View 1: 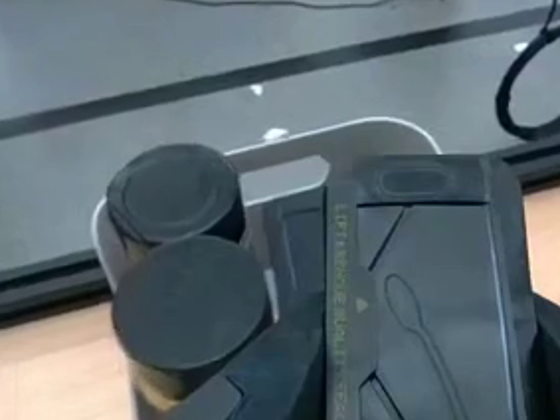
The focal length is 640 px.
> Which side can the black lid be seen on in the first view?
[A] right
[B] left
B
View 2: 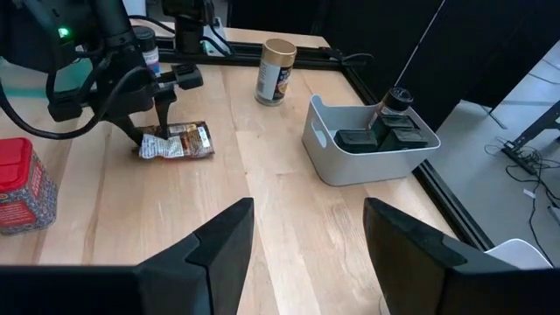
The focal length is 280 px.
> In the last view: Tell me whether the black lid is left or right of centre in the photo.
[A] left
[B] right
B
